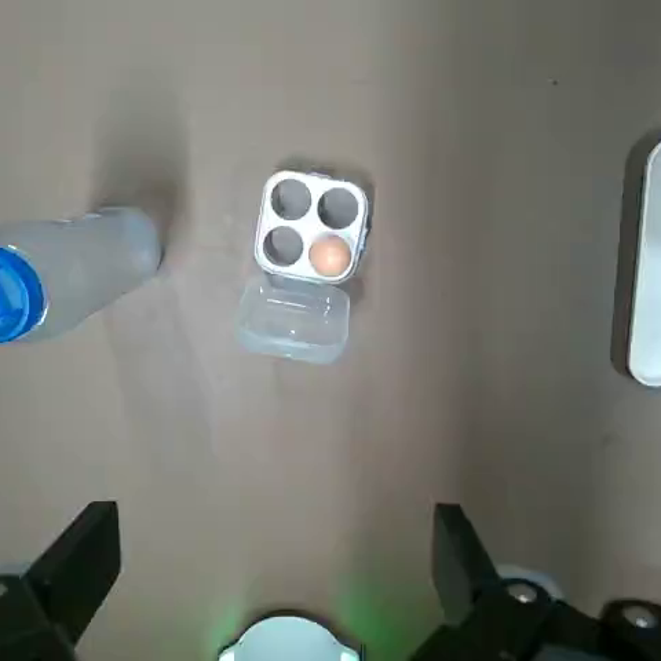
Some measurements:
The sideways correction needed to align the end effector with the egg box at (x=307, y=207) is 0.001 m right.
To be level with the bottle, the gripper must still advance 0.200 m.
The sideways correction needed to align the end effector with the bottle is 0.179 m left.
